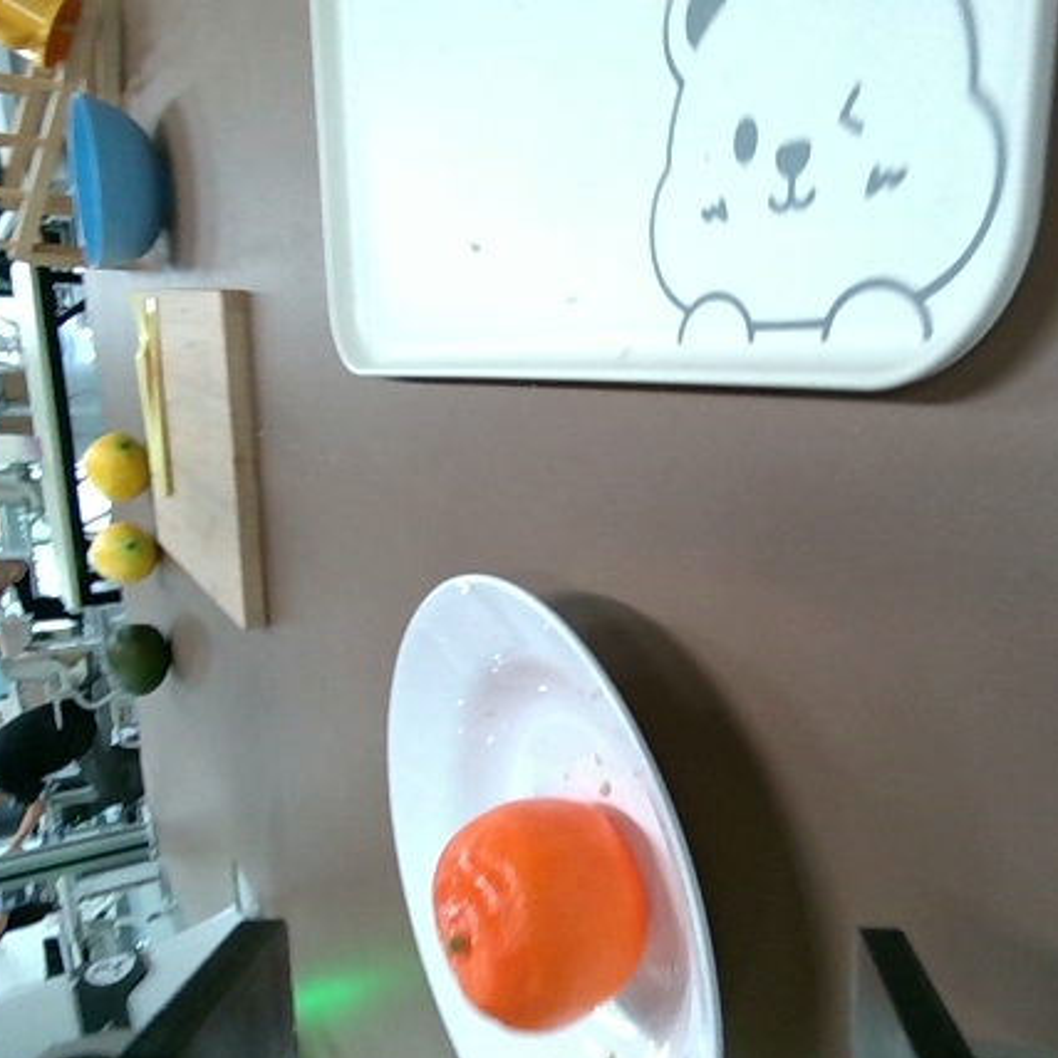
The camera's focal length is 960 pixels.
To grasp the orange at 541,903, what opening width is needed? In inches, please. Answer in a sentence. In reality, the orange at 541,903 is 2.6 inches wide.
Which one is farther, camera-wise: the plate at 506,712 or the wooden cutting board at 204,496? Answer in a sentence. For the plate at 506,712 versus the wooden cutting board at 204,496, the deeper object is the wooden cutting board.
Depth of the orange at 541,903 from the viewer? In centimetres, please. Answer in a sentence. The orange at 541,903 sits 29.6 centimetres from the camera.
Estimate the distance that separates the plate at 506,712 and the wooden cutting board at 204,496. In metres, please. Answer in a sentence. From the plate at 506,712 to the wooden cutting board at 204,496 it is 0.495 metres.
